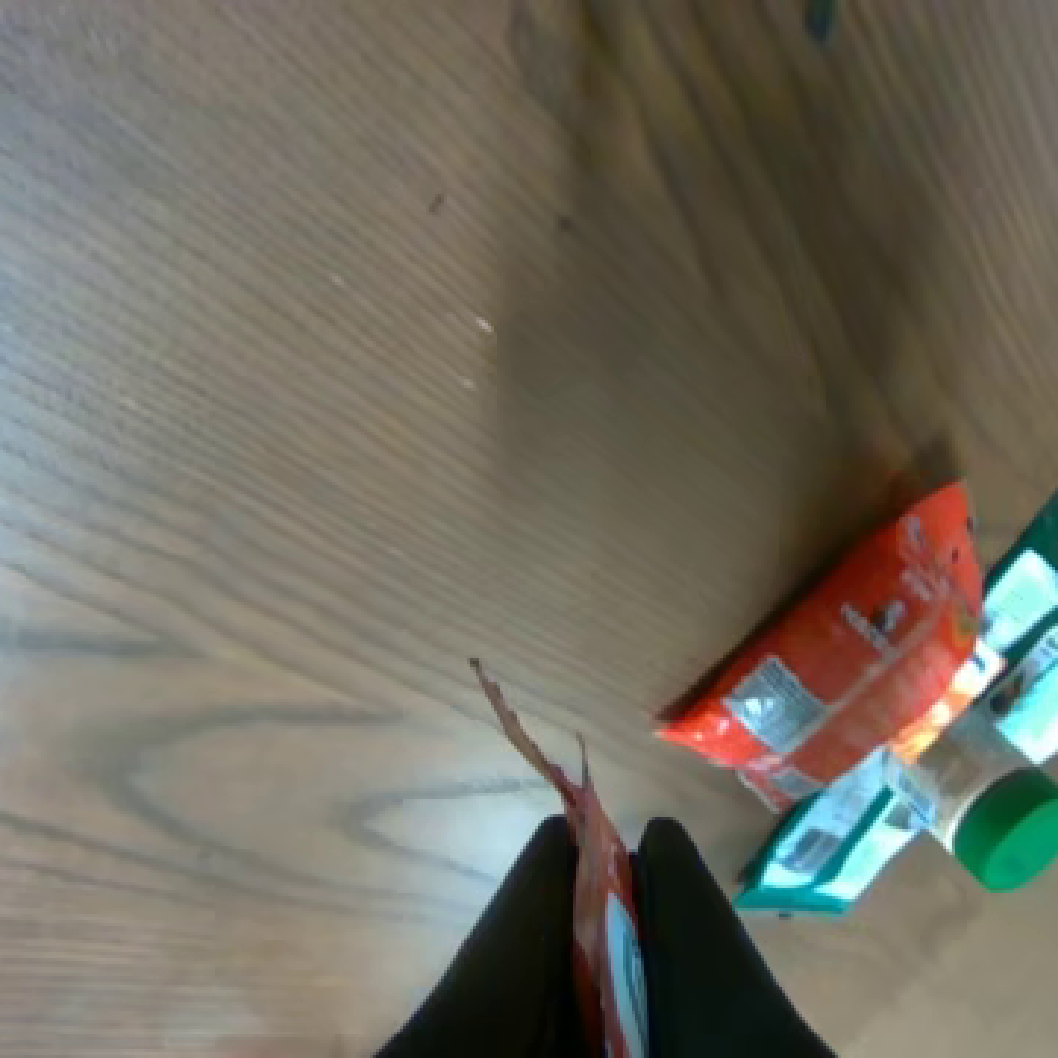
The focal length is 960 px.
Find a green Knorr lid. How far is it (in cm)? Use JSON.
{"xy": [1018, 827], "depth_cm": 47.8}
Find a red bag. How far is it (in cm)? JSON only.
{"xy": [815, 695], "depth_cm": 41.1}
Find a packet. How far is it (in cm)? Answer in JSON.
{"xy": [606, 953], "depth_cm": 7.4}
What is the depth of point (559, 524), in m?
0.327
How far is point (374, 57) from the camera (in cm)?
21.6
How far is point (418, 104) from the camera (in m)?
0.226
